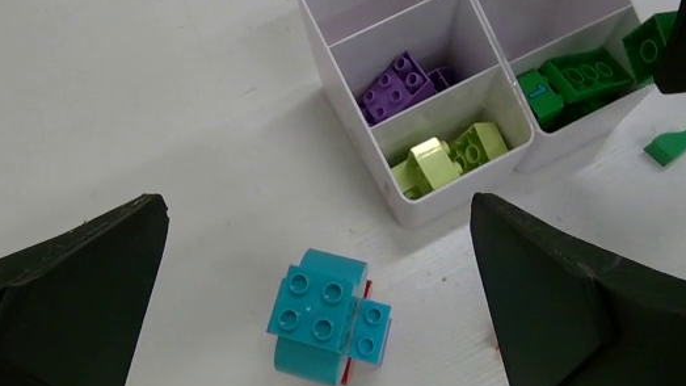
**Q: how far are the fingertips from the purple brick seen at (404, 83)?
a) 73 mm b) 363 mm c) 124 mm d) 213 mm**
d

**Need to know: does aligning with the green brick seen at (590, 75) require a leftward move of the jaws?
a) Yes b) No**
b

**In the direction the gripper is pointing, how far off is the green brick seen at (590, 75)?
a) 173 mm b) 83 mm**
a

